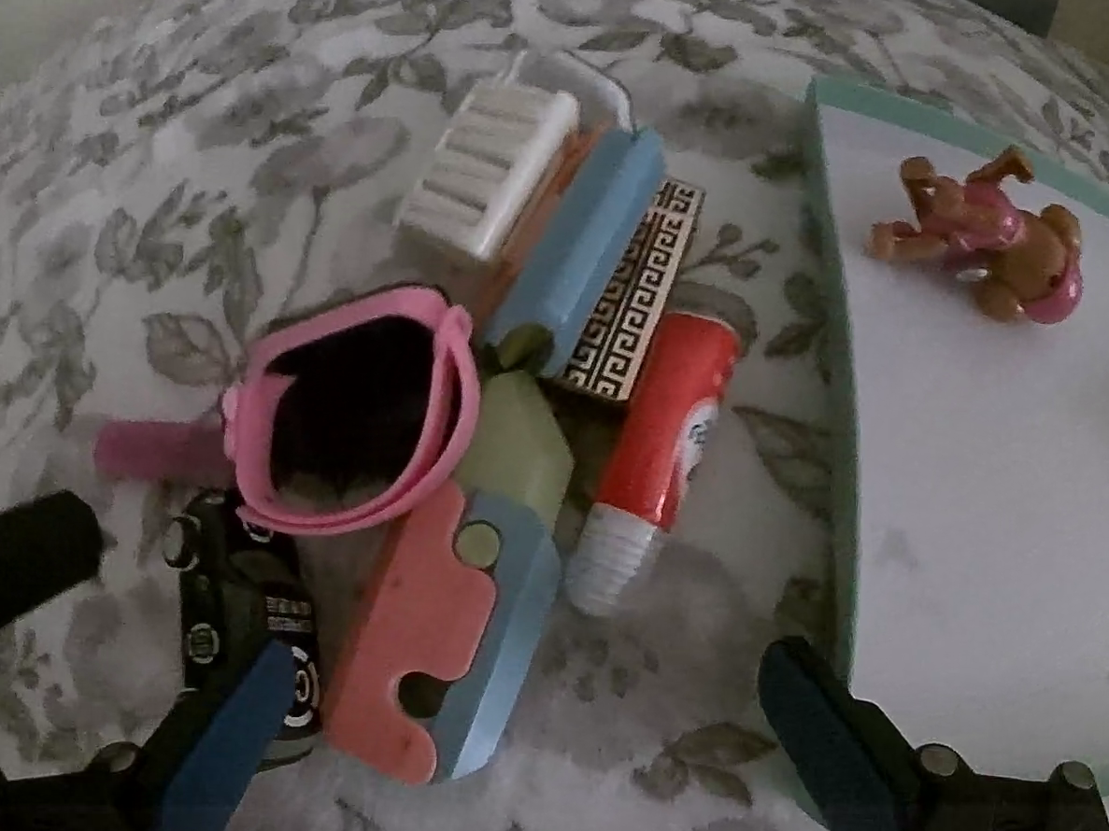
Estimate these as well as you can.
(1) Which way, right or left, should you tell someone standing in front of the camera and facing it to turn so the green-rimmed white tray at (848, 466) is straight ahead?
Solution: Left
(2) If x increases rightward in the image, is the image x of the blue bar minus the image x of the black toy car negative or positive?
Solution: Positive
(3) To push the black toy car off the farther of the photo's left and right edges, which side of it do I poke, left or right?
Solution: Left
